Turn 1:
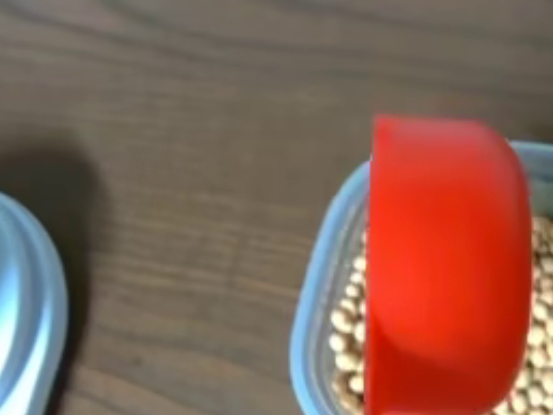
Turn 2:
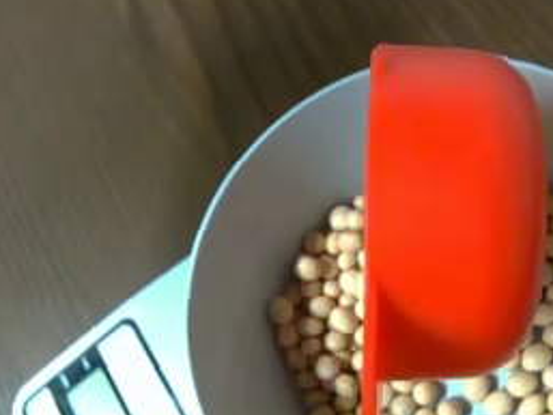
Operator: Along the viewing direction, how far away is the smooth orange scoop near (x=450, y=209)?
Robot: 10.0 cm
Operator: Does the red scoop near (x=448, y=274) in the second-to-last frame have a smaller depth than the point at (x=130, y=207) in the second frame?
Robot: Yes
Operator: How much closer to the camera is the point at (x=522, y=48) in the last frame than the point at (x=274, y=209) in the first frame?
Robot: 8.1 cm
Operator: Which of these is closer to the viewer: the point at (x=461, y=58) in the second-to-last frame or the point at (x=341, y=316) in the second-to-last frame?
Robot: The point at (x=341, y=316) in the second-to-last frame
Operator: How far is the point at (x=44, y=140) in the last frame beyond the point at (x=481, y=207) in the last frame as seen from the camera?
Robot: 21.2 cm
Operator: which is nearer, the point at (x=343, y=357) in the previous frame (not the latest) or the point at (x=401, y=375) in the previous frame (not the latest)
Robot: The point at (x=401, y=375) in the previous frame (not the latest)
